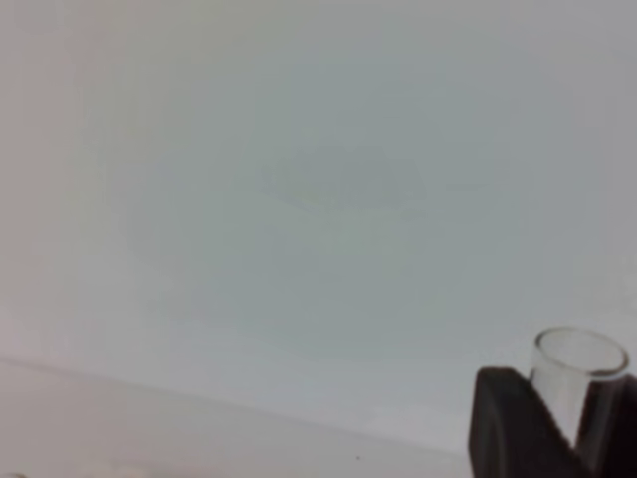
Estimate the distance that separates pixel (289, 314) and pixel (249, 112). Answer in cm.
13.1

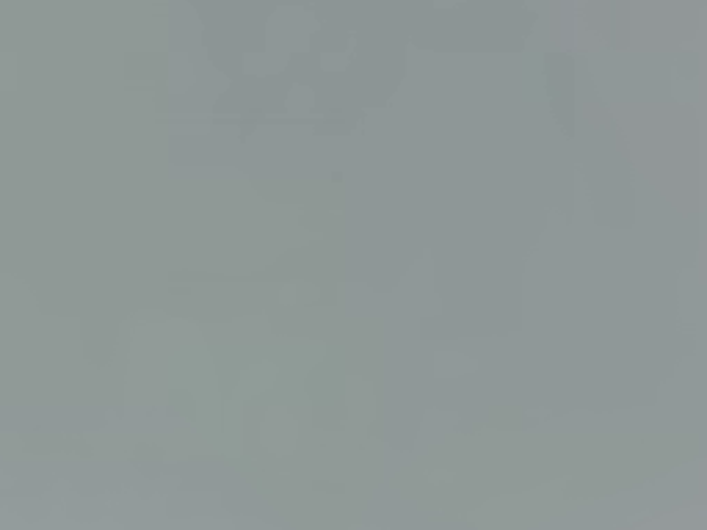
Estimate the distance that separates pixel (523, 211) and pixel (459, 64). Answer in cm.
3.3

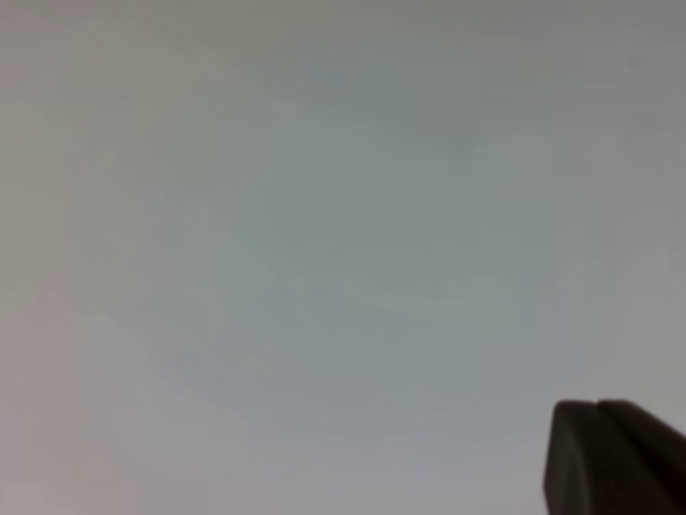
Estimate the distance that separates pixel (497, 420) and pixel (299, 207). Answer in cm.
22.7

